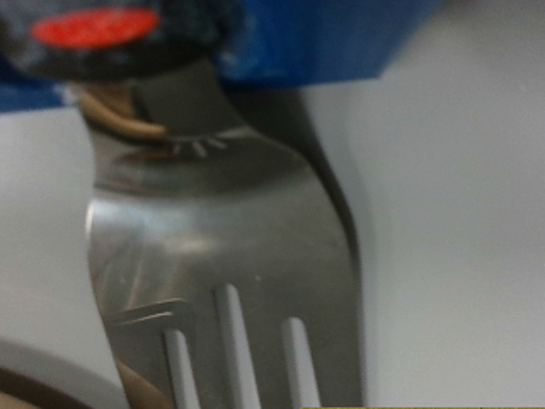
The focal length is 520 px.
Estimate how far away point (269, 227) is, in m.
0.083
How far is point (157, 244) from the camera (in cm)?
8.0
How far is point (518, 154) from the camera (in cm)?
8.0
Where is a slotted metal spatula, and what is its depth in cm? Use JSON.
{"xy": [217, 218], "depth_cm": 8.2}
